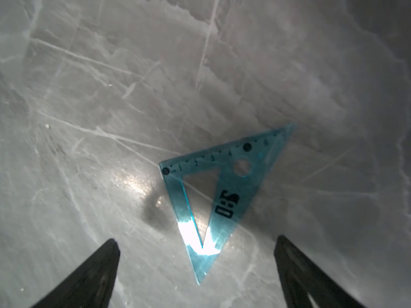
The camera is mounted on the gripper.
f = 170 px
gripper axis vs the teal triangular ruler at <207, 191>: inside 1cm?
no
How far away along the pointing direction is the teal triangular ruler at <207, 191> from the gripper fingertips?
1.9cm
